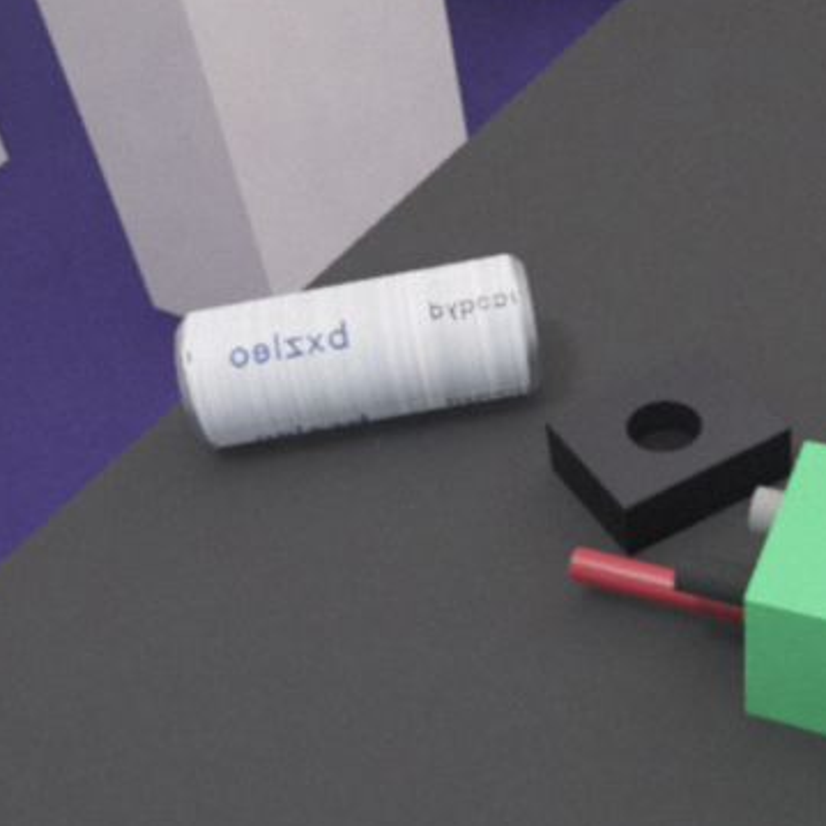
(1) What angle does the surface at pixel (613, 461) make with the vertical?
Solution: roughly 90 deg
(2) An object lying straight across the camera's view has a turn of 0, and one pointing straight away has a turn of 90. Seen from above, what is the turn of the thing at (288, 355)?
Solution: roughly 4 deg
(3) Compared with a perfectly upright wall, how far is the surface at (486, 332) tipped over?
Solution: roughly 36 deg
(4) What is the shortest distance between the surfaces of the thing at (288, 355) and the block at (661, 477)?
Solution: roughly 3 centimeters
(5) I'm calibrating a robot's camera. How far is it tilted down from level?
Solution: roughly 41 deg
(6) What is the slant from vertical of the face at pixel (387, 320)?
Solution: roughly 60 deg
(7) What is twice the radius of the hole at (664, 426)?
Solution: roughly 3 centimeters
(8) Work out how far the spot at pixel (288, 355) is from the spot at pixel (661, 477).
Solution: roughly 14 centimeters
